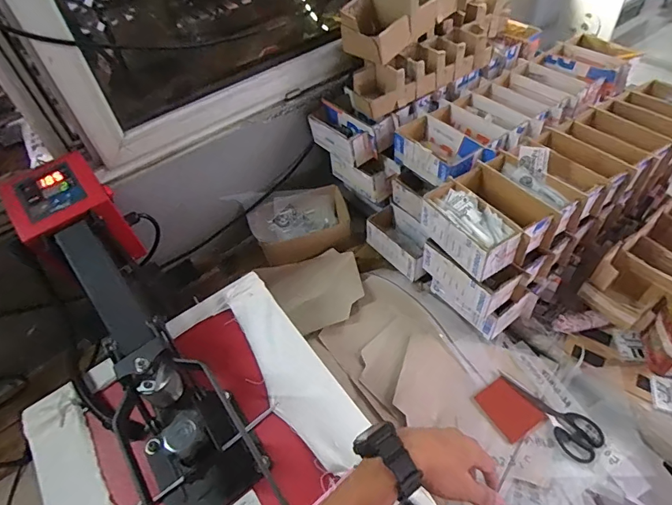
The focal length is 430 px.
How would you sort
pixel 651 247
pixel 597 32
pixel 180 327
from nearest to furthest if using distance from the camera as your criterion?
pixel 180 327
pixel 651 247
pixel 597 32

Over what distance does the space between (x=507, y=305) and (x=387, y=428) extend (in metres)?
0.429

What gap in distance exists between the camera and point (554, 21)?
1.305 m

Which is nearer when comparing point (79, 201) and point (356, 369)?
point (79, 201)

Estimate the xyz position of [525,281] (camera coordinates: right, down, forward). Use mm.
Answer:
(313, 47, 713)

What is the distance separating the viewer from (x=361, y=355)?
2.627 feet

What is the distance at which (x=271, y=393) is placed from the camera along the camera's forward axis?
632 mm

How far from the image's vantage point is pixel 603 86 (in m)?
0.939

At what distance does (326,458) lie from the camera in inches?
22.57

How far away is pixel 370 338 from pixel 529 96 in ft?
2.122

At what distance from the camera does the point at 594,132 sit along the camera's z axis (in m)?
0.819

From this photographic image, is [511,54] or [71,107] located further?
[511,54]

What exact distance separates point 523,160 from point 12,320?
3.268ft

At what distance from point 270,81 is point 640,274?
0.804 m

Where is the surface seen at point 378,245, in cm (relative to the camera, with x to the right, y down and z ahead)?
(9.2, -1.6, 93.4)

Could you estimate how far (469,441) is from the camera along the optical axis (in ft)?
1.528

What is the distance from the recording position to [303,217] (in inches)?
40.39

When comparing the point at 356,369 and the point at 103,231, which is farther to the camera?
the point at 356,369

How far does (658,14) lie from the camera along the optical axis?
1.569m

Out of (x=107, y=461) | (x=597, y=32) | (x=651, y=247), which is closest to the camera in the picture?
(x=107, y=461)

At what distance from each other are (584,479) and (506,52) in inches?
35.94

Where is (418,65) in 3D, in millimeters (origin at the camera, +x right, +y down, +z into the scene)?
(170, -385, 873)

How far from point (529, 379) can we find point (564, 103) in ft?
1.863
